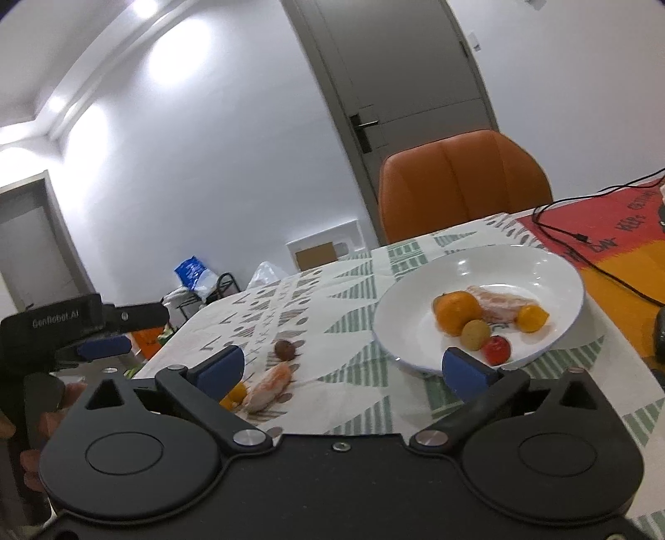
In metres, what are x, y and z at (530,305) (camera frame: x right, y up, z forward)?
(0.170, -0.028, 0.241)

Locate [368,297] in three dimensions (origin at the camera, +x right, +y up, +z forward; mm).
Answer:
(36, -31, 418)

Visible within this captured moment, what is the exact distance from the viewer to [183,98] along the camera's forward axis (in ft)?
5.25

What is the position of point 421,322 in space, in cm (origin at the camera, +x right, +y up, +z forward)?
(8.3, -5.1, 31.5)

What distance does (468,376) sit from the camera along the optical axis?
0.333 ft

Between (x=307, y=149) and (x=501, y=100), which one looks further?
(x=307, y=149)

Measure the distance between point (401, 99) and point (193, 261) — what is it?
168.2cm

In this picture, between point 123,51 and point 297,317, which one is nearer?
point 297,317

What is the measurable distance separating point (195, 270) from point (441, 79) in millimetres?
1944

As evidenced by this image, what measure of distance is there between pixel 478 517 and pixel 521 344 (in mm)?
235

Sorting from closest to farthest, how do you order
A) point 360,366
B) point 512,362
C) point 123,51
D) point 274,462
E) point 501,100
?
point 274,462 < point 512,362 < point 360,366 < point 501,100 < point 123,51

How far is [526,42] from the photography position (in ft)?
2.52

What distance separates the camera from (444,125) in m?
1.51

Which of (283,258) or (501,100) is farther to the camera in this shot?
(283,258)

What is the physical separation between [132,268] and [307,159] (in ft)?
5.66

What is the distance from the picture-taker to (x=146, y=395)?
0.07m

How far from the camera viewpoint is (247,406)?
0.28 meters

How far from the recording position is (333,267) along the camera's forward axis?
59.1cm

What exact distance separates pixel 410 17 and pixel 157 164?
1.89 meters

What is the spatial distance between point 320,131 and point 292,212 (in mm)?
513

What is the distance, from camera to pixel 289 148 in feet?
5.52

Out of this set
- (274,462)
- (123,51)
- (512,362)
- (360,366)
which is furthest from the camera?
(123,51)

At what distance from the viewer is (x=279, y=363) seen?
0.32 meters
